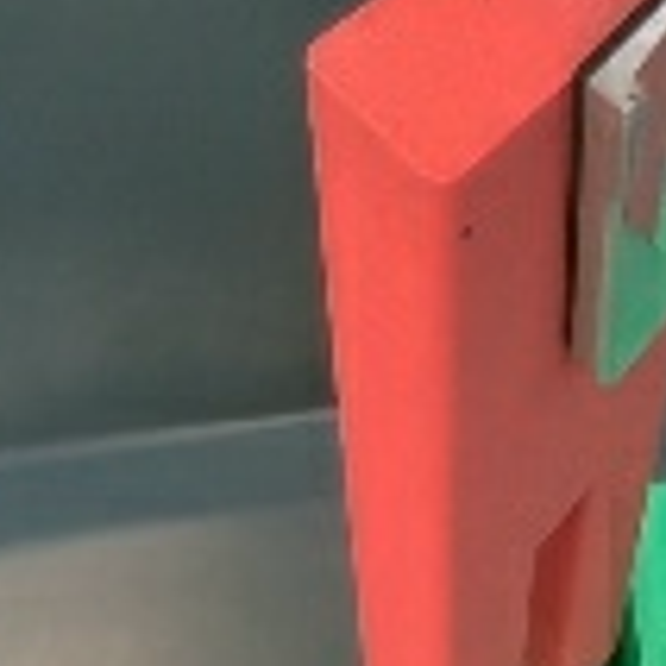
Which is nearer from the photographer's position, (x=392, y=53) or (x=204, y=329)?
(x=392, y=53)

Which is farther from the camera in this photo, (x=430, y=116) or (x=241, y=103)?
(x=241, y=103)

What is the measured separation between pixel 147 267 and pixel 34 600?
0.10 meters

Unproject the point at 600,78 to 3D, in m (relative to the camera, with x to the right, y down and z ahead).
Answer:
(0.031, -0.022, 0.111)

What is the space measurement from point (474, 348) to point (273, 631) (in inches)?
9.00

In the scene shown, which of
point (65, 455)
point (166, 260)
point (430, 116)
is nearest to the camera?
point (430, 116)

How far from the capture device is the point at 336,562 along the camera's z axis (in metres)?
0.35

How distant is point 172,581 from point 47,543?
0.05m

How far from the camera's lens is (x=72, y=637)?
346 millimetres

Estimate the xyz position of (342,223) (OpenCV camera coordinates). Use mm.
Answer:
(2, -10, 123)

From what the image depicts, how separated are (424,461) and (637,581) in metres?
0.16

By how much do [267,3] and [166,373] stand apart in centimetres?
11.4

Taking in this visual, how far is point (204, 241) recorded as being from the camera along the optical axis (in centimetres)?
36.3

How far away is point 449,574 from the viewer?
147 mm

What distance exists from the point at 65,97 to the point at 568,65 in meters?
0.26

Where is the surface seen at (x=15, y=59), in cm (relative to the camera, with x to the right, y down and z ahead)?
(-9.9, -6.5, 33.8)

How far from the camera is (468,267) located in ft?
0.38

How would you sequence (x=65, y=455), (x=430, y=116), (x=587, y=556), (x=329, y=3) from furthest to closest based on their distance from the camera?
(x=65, y=455), (x=329, y=3), (x=587, y=556), (x=430, y=116)

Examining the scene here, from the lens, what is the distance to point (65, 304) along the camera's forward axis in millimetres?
373

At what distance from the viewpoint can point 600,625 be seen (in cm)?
20.9

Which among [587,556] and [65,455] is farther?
[65,455]

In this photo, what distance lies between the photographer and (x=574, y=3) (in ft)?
0.38

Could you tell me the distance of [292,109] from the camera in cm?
34.3
